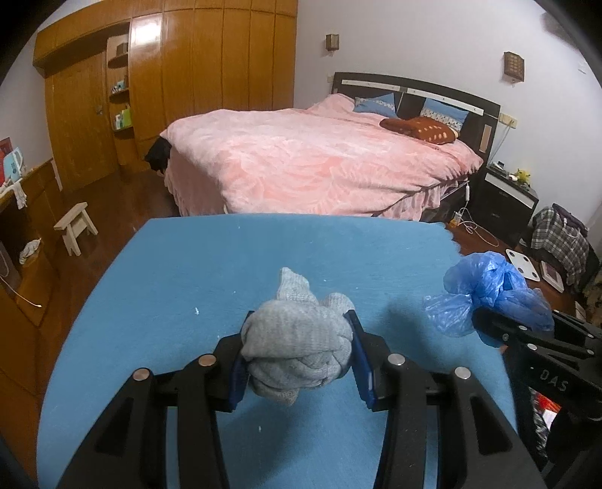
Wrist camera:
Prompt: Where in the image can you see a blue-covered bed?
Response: This image doesn't seem to have a blue-covered bed in it.

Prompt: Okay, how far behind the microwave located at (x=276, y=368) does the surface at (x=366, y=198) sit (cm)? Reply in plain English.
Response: I can't find the microwave in this picture.

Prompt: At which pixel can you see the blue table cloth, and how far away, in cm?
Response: (x=226, y=271), 29.4 centimeters

